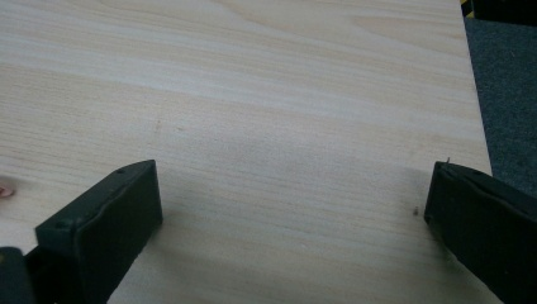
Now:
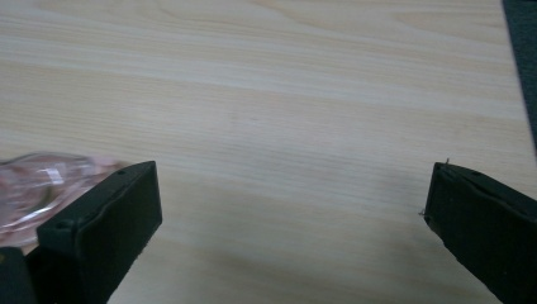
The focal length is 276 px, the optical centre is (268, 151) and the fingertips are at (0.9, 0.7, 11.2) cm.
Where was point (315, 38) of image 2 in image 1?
[263, 38]
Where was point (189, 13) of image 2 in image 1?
[121, 1]
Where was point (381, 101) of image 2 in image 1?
[331, 114]
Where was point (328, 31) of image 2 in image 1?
[279, 31]
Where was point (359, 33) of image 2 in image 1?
[312, 36]
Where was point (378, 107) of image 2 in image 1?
[326, 120]
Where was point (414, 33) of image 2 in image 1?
[372, 39]
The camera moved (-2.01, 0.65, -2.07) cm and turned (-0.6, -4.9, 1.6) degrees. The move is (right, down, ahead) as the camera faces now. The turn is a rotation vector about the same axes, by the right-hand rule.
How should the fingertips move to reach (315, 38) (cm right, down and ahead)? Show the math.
Same point in image 1: (263, 38)
Lens distortion: small
With the camera's turn undone = (263, 38) rotated by (0.6, 4.9, -1.6) degrees = (283, 34)
Disparity in x = 283 - 315 = -32 px
Pixels from centre = 283 - 268 = 15 px
Depth = (focal length * move right - pixels from centre * move ahead) / disparity = (276 * (-2.01) - 15 * (-2.07)) / (-32) = (-554.76 - (-31.05)) / (-32) = -523.71 / (-32) = 16.4 cm
Right of the camera = (x - centre x) * depth / focal length = (315 - 268) * 16.4 / 276 = 2.8 cm
Down from the camera = (y - centre y) * depth / focal length = (38 - 151) * 16.4 / 276 = -6.7 cm
Offset = (right, down, depth) - fingertips = (2.8, -6.7, 16.4) - (0.9, 0.7, 11.2) = (1.9, -7.4, 5.2) cm
If I closed now, would that point be between the fingertips? no
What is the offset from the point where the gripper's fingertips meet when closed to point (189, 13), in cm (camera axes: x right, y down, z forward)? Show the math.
Same point in image 1: (121, 1)
Lens distortion: small
With the camera's turn undone = (121, 1) rotated by (0.6, 4.9, -1.6) degrees = (145, 7)
Disparity in x = 145 - 189 = -44 px
Pixels from centre = 145 - 268 = -123 px
Depth = (focal length * move right - pixels from centre * move ahead) / disparity = (276 * (-2.01) - (-123) * (-2.07)) / (-44) = (-554.76 - 254.61) / (-44) = -809.37 / (-44) = 18.4 cm
Right of the camera = (x - centre x) * depth / focal length = (189 - 268) * 18.4 / 276 = -5.3 cm
Down from the camera = (y - centre y) * depth / focal length = (13 - 151) * 18.4 / 276 = -9.2 cm
Offset = (right, down, depth) - fingertips = (-5.3, -9.2, 18.4) - (0.9, 0.7, 11.2) = (-6.2, -9.9, 7.2) cm
If I closed now, would that point be between the fingertips? no
